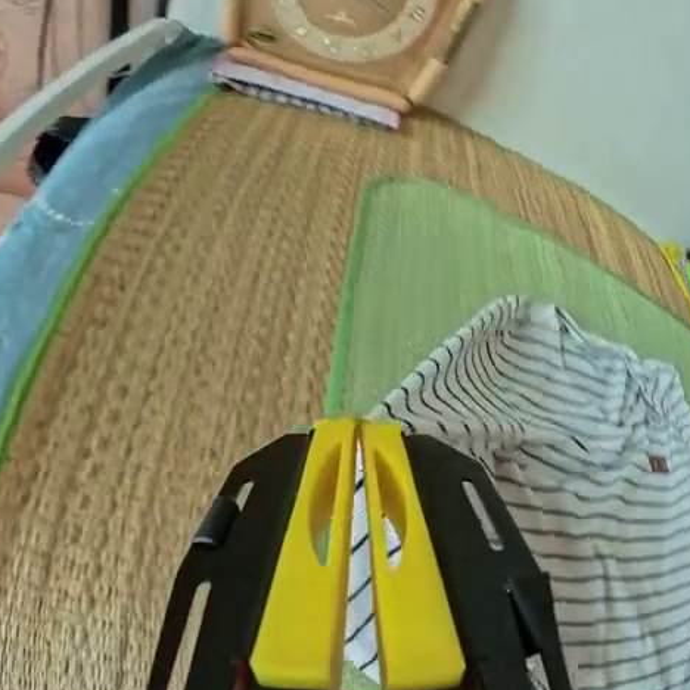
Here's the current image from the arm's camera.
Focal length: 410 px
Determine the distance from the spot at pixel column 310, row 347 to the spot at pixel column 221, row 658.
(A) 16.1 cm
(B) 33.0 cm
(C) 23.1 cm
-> B
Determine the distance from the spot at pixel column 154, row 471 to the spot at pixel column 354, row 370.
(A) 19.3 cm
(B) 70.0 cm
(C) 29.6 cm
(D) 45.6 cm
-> A
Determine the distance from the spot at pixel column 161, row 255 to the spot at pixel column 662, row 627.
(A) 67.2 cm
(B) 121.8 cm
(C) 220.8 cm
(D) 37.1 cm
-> A
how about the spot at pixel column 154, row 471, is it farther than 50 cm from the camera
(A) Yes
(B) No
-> B
